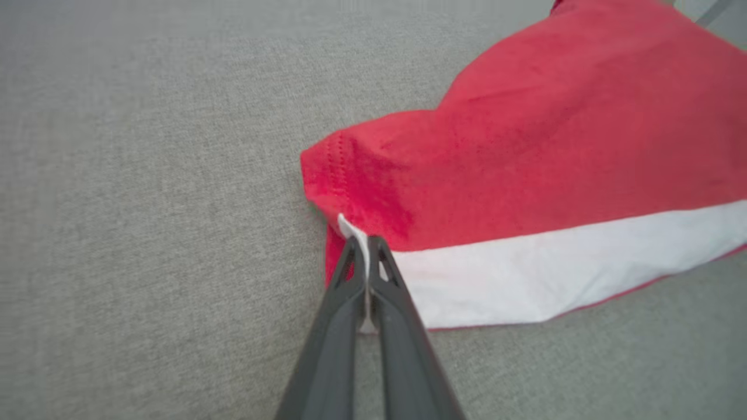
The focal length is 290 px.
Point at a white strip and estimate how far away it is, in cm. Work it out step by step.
Location: (515, 280)
Edge pixels: (570, 229), (581, 305)
Apparent size = √((581 - 570)² + (305 - 229)²) = 77 px
Actual size ≈ 3.2 cm
Depth = focal length · actual size / apparent size = 290 · 3.2 / 77 = 12.1 cm
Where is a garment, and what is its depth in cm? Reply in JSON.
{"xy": [548, 191], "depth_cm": 12.2}
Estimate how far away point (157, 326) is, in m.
0.096
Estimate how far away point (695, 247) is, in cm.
12.7
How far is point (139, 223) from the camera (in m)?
0.112
